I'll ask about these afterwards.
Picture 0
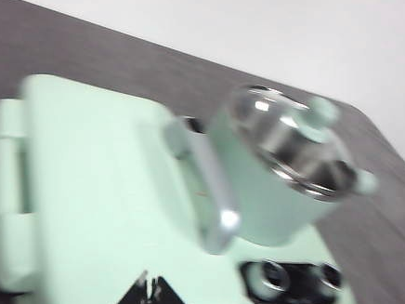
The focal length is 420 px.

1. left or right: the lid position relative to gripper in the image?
right
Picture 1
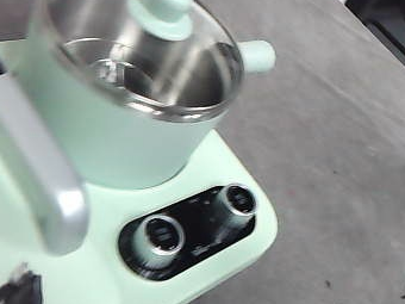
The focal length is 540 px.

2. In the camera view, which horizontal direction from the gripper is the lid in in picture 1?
left
